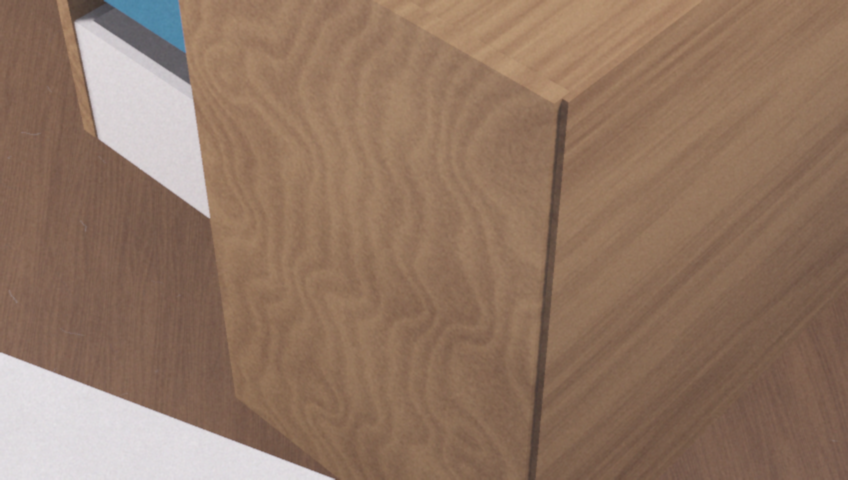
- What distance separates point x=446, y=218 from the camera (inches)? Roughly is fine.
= 29
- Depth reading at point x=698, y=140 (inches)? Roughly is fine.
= 30
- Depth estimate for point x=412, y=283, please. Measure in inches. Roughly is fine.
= 31
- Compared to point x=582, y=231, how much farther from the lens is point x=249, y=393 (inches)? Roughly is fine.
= 12
